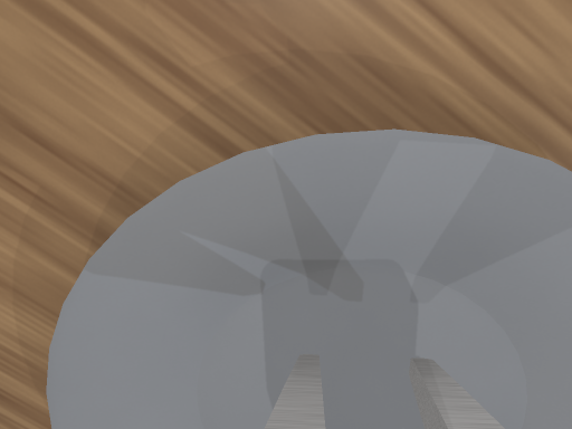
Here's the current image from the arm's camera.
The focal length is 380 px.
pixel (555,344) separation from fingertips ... 6 centimetres.
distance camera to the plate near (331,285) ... 12 centimetres.
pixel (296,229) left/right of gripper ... Left.
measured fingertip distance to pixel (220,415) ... 6 centimetres.
